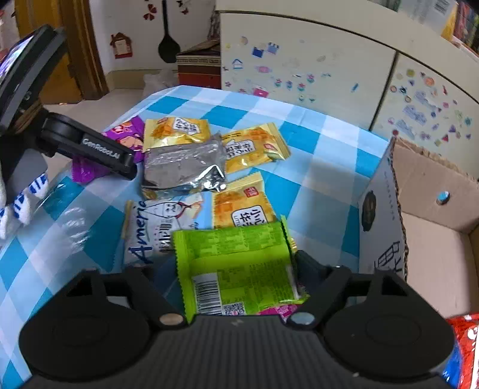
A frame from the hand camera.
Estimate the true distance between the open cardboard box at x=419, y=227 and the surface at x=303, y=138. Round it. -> From the open cardboard box at x=419, y=227 to the surface at x=303, y=138 it is 18 cm.
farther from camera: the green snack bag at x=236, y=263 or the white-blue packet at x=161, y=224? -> Comparing how far the green snack bag at x=236, y=263 and the white-blue packet at x=161, y=224 are from the camera, the farther is the white-blue packet.
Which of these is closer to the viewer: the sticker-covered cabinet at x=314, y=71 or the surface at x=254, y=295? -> When the sticker-covered cabinet at x=314, y=71 and the surface at x=254, y=295 are compared by distance to the camera, the closer is the surface at x=254, y=295.
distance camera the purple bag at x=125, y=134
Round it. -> The depth of the purple bag at x=125, y=134 is 24 cm.
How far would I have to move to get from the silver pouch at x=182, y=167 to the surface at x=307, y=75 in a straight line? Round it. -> Measured in 3D, the distance from the silver pouch at x=182, y=167 to the surface at x=307, y=75 is 24 cm.
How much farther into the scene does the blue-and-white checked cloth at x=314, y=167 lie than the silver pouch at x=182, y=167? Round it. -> Along the optical axis, the blue-and-white checked cloth at x=314, y=167 is offset behind the silver pouch at x=182, y=167 by 4 cm.
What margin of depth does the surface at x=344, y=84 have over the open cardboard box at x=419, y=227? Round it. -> Seen from the camera, the surface at x=344, y=84 lies further off than the open cardboard box at x=419, y=227 by about 9 cm.
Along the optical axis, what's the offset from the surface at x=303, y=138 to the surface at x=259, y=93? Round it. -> Taking the surface at x=303, y=138 as the reference, the surface at x=259, y=93 is farther away by 7 cm.
